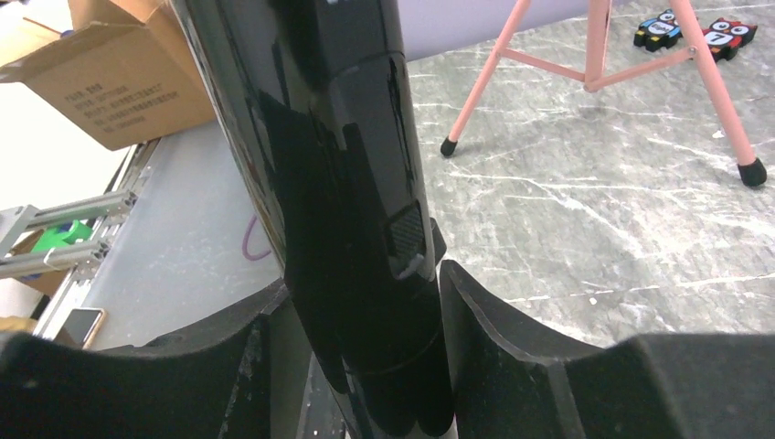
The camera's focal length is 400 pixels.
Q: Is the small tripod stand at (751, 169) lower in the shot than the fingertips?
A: No.
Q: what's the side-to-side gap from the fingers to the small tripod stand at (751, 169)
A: 365 mm to the right or so.
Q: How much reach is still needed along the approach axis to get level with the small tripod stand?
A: About 212 mm along the axis.
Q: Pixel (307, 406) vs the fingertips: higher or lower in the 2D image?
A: Pixel (307, 406) is lower in the 2D image.
